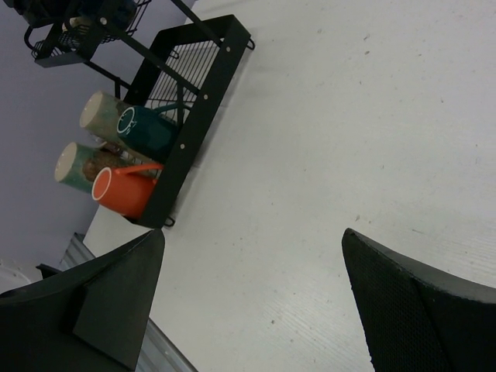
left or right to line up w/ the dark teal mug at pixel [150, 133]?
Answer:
Left.
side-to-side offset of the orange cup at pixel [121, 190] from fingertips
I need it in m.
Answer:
Left: 0.210 m.
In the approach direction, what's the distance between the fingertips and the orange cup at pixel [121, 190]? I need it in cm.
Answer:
22.7 cm.
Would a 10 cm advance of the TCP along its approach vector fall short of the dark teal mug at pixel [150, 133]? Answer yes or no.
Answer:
Yes.
